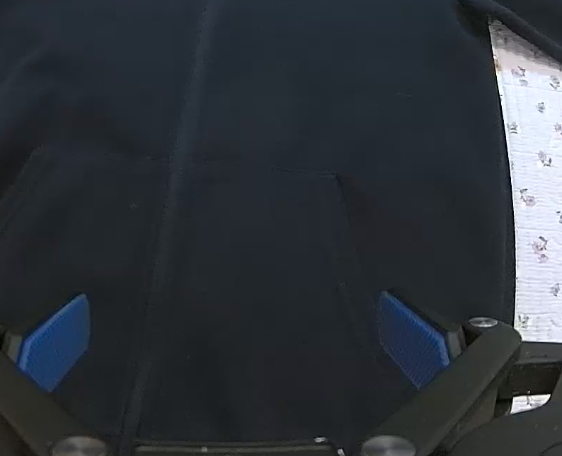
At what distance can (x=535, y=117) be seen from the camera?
433 mm

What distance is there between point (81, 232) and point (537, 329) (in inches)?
14.61

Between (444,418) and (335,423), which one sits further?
(335,423)

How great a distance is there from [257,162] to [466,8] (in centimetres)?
26.4

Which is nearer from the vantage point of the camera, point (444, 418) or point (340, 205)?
point (444, 418)

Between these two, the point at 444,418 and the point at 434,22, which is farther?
the point at 434,22

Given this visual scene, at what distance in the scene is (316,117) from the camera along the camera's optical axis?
1.387 ft

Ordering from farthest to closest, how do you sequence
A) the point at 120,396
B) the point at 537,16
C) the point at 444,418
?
the point at 537,16 → the point at 120,396 → the point at 444,418

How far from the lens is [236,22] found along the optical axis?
44.2 cm

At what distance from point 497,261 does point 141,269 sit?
27.7cm

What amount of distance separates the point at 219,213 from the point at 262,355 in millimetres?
113

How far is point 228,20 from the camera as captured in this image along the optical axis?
1.450ft

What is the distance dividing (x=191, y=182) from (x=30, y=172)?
0.14 metres

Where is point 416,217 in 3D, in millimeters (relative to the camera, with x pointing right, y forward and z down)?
(105, 399, -7)

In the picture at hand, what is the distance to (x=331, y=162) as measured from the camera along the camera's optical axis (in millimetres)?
413

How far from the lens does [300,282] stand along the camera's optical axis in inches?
15.24

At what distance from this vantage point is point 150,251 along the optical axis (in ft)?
1.28

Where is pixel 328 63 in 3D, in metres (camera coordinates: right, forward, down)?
(0.042, 0.435, -0.140)

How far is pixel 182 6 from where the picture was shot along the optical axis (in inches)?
17.46

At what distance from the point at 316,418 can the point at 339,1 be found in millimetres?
359

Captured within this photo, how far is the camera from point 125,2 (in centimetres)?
44.3

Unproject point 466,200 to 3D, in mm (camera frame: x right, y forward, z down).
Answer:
(150, 405, -20)

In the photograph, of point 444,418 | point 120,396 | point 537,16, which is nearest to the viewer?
point 444,418
